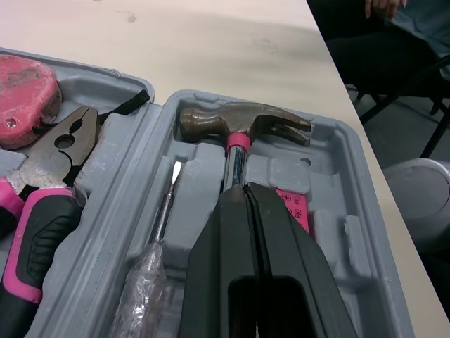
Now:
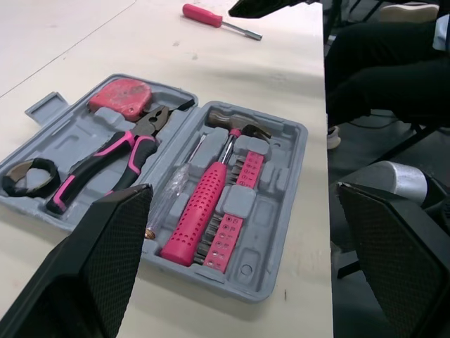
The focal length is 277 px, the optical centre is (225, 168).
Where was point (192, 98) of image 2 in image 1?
[143, 89]
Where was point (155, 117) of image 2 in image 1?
[70, 134]
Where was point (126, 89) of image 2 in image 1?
[0, 77]
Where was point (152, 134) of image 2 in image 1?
[67, 180]
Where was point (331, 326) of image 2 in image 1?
out of view
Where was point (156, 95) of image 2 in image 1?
[69, 86]
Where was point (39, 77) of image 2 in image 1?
out of view
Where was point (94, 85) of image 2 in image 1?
out of view
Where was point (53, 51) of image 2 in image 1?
out of view
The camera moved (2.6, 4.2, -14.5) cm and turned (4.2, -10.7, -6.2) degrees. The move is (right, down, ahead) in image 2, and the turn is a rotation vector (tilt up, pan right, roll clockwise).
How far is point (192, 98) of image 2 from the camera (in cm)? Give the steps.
In image 1: (143, 89)
Lens distortion: small
With the camera's turn undone = (143, 89) rotated by (-4.2, 10.7, 6.2) degrees = (205, 108)
Shift in x = 205 − 192 = 13 px
Pixels from centre = 205 − 225 = -20 px
Depth = (focal length × move right − pixels from centre × move ahead) / shift = (277 × 2.6 − (-20) × (-14.5)) / 13 = (720.2 − 290) / 13 = 430.2 / 13 = 33.1 cm
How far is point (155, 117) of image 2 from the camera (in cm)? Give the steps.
In image 1: (70, 134)
Lens distortion: small
With the camera's turn undone = (70, 134) rotated by (-4.2, 10.7, 6.2) degrees = (136, 144)
Shift in y = 144 − 117 = 27 px
Pixels from centre = 144 − 168 = -24 px
Depth = (focal length × move down − pixels from centre × move ahead) / shift = (277 × 4.2 − (-24) × (-14.5)) / 27 = (1163.4 − 348) / 27 = 815.4 / 27 = 30.2 cm
